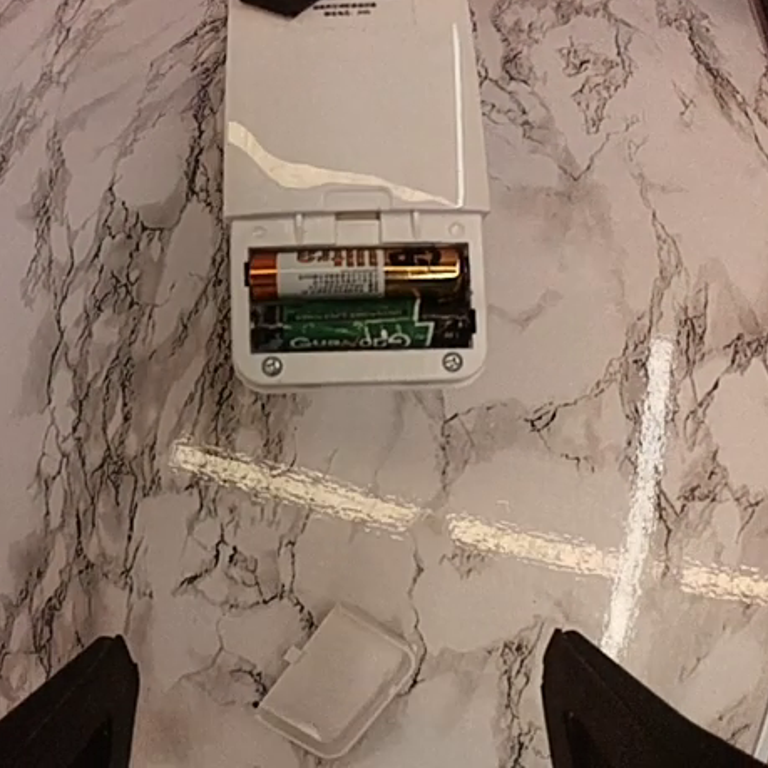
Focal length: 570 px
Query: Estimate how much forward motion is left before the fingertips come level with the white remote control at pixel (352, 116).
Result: 5.5 cm or so.
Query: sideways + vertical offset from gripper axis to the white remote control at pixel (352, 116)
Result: Move 0.3 cm to the right and 9.2 cm up.
